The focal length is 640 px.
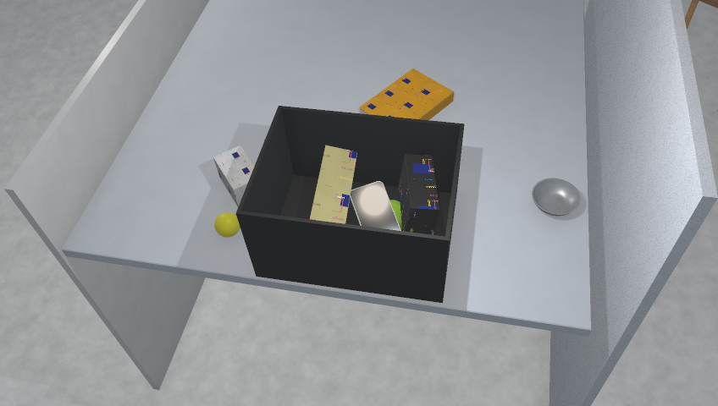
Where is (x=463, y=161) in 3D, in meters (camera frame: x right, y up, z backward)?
(0.254, 0.102, -1.551)

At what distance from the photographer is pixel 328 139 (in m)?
1.43

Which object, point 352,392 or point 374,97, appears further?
point 352,392

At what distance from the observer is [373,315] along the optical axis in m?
2.17

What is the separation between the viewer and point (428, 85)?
1.68 m

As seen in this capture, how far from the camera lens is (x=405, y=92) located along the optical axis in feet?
5.47

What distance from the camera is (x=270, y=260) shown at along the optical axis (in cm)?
131.0

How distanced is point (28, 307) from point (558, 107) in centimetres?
188.8

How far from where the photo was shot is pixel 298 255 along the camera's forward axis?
1271mm

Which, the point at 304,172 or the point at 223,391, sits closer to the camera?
the point at 304,172

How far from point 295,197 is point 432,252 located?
443 mm

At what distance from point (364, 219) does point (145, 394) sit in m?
1.14

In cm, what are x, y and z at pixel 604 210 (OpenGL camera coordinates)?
(58.6, -1.7, -152.7)

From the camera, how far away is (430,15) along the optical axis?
1.93 m

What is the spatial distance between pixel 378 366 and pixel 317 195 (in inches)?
37.54

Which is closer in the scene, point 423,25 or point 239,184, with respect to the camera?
point 239,184

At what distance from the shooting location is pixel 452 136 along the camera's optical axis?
134.4cm
